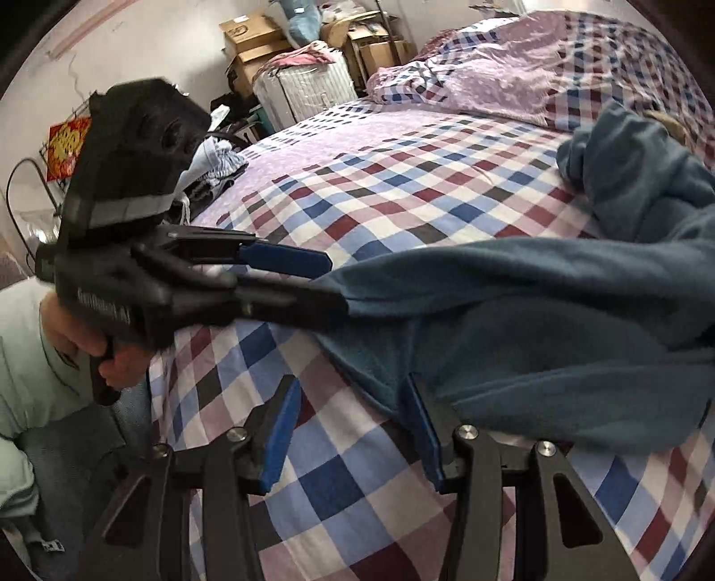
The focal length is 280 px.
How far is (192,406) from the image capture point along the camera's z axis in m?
0.161

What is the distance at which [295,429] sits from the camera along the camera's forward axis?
129 millimetres

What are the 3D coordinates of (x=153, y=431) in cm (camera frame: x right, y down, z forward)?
(-21.0, 12.7, 21.3)

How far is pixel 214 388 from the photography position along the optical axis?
0.529 feet

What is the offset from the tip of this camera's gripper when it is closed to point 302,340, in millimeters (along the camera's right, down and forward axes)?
(-30, -19, 27)

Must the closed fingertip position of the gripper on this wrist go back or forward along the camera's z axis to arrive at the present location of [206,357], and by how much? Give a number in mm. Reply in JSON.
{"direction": "forward", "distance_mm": 53}

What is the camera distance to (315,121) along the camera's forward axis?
682 mm

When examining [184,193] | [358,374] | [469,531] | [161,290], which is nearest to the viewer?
[469,531]

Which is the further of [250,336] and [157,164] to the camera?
[250,336]

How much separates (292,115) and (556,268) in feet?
4.365

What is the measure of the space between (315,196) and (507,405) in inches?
9.94

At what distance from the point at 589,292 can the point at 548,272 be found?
22 mm

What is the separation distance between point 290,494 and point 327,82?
1.449 metres

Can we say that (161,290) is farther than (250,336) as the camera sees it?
No

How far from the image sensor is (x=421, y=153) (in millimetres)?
311

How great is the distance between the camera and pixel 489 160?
0.260 meters

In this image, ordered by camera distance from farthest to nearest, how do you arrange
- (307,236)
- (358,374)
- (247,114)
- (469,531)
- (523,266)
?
(247,114), (307,236), (358,374), (523,266), (469,531)

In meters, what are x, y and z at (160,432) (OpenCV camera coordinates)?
(-0.188, 0.118, 0.200)

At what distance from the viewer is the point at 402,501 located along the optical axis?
0.294 ft

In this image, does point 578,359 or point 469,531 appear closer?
point 469,531

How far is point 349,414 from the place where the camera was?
0.122 metres

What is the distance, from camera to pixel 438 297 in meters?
0.123

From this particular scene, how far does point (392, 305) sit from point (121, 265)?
0.118 meters

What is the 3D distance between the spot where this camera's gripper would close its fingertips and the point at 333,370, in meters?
0.015

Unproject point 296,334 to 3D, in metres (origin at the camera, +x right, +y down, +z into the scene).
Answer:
(-0.034, 0.014, 0.160)

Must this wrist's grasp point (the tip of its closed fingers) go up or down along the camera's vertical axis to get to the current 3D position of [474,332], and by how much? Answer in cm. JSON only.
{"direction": "up", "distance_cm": 2.7}

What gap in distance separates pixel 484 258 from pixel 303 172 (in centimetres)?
30.8
